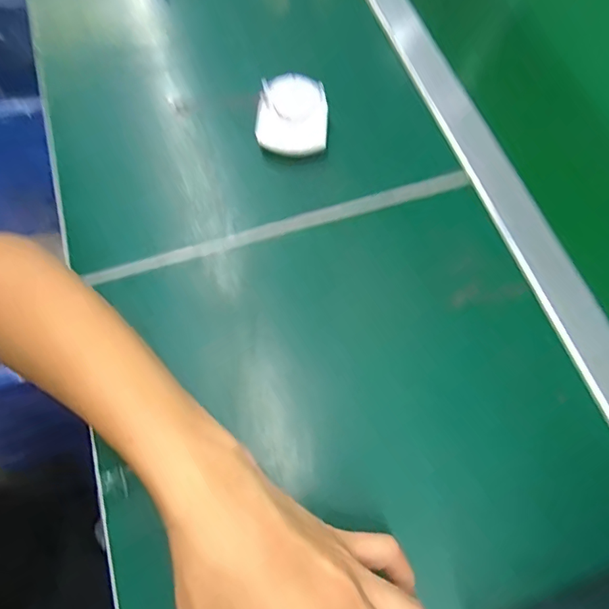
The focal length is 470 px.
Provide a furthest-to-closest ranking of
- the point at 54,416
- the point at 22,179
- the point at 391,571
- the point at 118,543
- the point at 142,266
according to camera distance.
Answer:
the point at 22,179, the point at 54,416, the point at 142,266, the point at 118,543, the point at 391,571

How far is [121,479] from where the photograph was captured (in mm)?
317

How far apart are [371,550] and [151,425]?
13.7 centimetres

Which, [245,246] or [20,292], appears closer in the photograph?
[20,292]

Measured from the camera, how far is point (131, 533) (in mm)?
307

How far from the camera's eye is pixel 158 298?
385 millimetres

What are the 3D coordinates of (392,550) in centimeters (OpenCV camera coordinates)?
(4.8, 13.4, 25.6)

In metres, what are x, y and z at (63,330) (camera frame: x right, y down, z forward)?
(-0.143, 0.015, 0.280)

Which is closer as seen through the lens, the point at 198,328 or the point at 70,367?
the point at 70,367

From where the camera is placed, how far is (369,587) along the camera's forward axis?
0.754 feet

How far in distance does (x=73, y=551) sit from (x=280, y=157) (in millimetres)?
359

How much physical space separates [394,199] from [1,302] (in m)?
0.30

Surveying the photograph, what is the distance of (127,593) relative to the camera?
294 millimetres

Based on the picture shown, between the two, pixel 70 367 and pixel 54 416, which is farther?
pixel 54 416

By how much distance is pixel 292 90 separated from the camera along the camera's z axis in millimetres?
429

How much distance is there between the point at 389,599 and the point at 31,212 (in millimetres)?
820

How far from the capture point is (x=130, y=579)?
29.7cm

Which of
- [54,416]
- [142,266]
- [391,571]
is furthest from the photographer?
[54,416]

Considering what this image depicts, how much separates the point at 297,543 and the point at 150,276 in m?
0.24

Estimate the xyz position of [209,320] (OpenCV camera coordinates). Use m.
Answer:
(-0.079, 0.013, 0.390)

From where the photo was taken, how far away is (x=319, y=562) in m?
0.22

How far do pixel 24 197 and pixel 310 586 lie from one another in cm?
79.5

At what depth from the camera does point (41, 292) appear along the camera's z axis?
28.6 cm
